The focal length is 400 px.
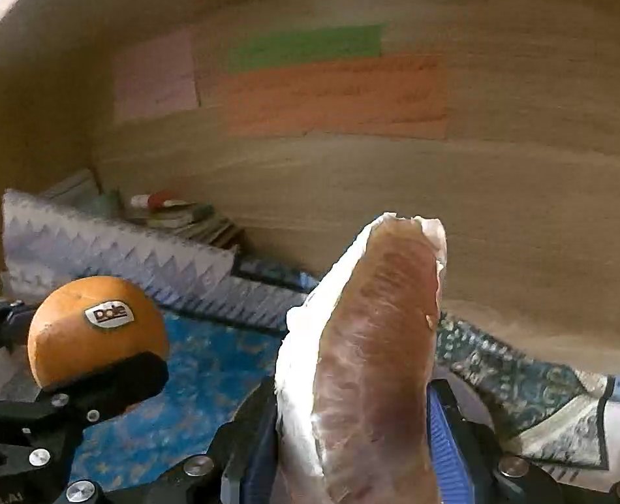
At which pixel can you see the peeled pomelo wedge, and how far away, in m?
[371,395], 0.099 m

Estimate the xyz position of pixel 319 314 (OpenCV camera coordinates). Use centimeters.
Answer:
(0.2, 1.6, 10.4)

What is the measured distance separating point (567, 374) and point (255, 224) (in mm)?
319

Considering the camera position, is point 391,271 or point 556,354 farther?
point 556,354

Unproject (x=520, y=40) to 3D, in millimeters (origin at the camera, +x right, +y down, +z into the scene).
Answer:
(135, -147, 218)

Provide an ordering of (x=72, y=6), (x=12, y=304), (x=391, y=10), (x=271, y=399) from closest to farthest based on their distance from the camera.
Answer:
(x=271, y=399), (x=12, y=304), (x=391, y=10), (x=72, y=6)

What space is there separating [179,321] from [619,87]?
0.393m

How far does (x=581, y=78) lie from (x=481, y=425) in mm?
245

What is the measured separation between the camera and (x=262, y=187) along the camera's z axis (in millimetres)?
383

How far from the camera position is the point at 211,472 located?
7.2cm

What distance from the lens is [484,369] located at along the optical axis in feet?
1.017

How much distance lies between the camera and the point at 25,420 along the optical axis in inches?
3.68

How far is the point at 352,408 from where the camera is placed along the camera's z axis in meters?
0.095

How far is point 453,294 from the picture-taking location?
32.9 centimetres

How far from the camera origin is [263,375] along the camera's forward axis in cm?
36.3

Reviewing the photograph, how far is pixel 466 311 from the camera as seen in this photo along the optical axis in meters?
0.328

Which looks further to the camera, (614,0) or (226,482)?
(614,0)

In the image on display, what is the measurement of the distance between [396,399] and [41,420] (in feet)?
0.355
